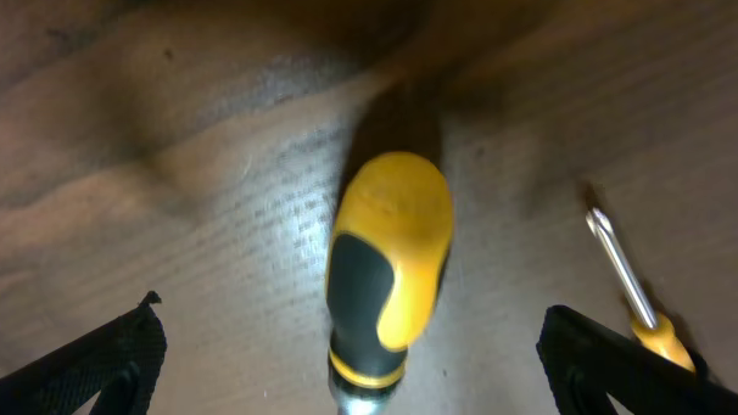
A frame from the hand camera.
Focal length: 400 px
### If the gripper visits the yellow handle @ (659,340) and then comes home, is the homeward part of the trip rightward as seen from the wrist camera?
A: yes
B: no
B

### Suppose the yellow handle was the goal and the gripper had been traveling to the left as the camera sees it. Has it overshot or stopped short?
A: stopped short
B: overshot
B

